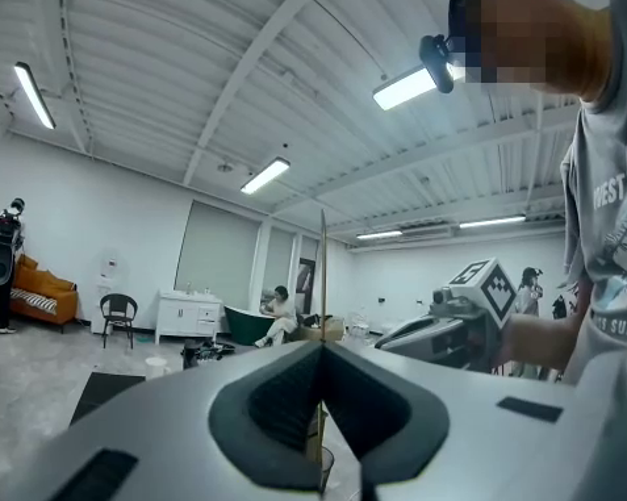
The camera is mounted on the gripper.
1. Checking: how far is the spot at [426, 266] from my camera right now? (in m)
approx. 4.57 m
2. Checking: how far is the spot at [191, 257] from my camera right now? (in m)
approx. 3.45 m
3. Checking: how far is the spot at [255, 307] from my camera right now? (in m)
approx. 4.10 m
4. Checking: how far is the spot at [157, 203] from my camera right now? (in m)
approx. 2.96 m
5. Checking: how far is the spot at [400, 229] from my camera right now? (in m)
approx. 4.32 m
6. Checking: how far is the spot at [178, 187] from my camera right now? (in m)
approx. 3.23 m
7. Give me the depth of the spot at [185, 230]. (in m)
approx. 3.39 m
